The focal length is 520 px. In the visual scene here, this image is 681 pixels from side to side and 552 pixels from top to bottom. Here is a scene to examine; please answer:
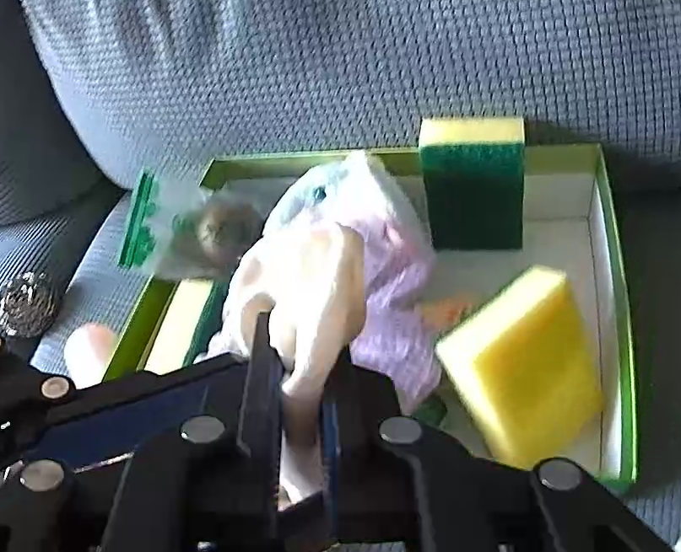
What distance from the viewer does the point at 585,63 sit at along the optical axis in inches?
10.08

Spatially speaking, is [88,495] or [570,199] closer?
[88,495]

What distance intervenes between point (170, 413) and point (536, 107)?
26.2 cm

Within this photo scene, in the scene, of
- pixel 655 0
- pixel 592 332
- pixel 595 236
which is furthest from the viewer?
pixel 595 236

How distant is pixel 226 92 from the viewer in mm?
315

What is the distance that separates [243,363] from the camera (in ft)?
0.371

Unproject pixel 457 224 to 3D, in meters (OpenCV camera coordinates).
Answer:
(0.076, -0.032, 0.330)

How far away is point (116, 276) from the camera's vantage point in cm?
41.5

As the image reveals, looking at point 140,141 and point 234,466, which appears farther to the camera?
point 140,141

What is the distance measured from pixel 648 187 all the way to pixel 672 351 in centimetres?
12.3

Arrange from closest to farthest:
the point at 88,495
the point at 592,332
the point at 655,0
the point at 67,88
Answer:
the point at 88,495, the point at 655,0, the point at 592,332, the point at 67,88

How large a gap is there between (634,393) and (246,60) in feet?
0.927

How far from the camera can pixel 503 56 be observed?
0.878ft

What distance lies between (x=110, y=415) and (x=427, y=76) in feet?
0.826

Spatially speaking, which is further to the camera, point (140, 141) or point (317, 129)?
point (140, 141)

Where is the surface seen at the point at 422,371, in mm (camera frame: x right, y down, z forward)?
(37, 43, 228)

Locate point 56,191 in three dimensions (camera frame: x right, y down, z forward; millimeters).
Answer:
(-298, -82, 483)

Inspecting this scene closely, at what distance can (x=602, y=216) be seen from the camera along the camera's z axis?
0.286 metres

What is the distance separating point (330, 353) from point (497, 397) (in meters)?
0.142

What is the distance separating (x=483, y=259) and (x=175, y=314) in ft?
0.657

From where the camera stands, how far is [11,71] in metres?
0.387

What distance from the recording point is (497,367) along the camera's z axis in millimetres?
210

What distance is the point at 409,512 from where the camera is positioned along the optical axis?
0.232 feet
